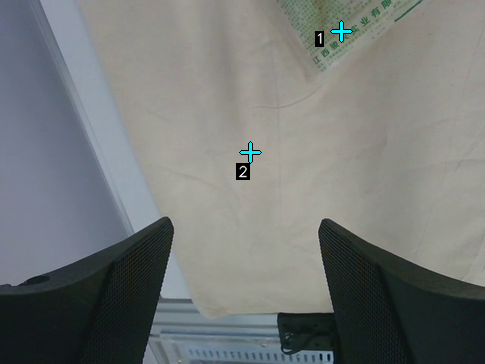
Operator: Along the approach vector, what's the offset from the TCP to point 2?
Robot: About 12.8 cm.
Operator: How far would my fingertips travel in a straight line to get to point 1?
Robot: About 15.1 cm.
